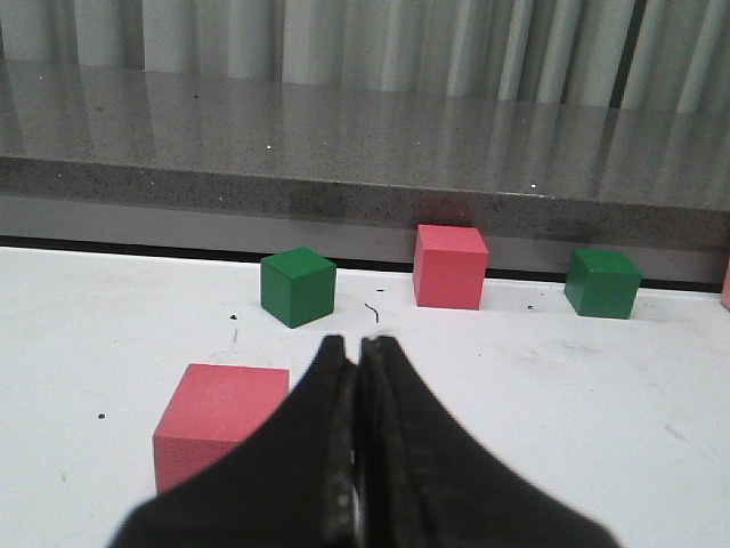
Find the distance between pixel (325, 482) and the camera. 0.065 m
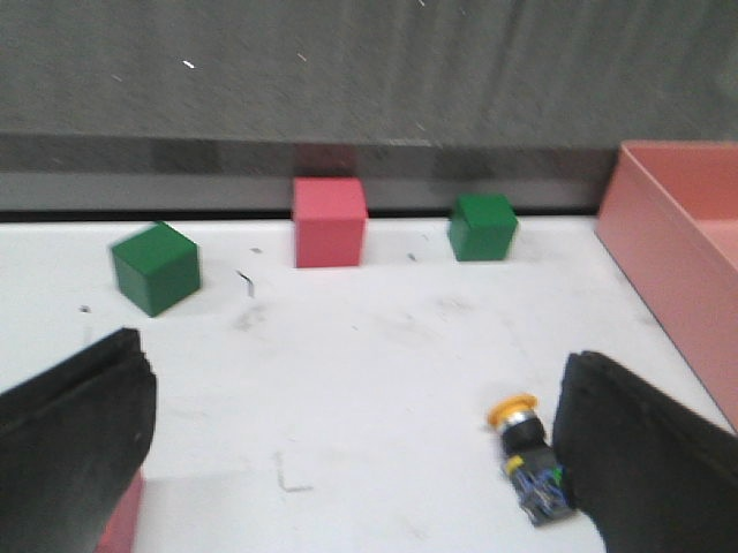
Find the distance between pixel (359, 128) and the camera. 0.525 m
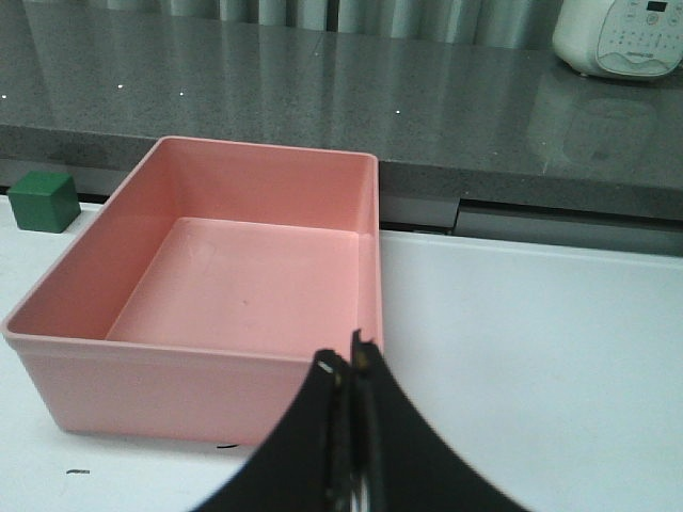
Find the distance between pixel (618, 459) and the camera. 0.401 m
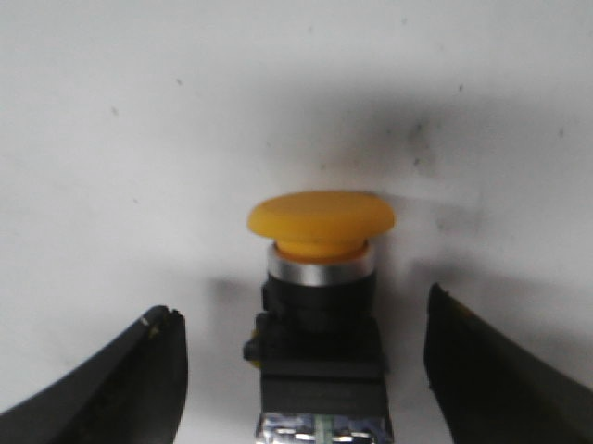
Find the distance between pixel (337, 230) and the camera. 0.111 m
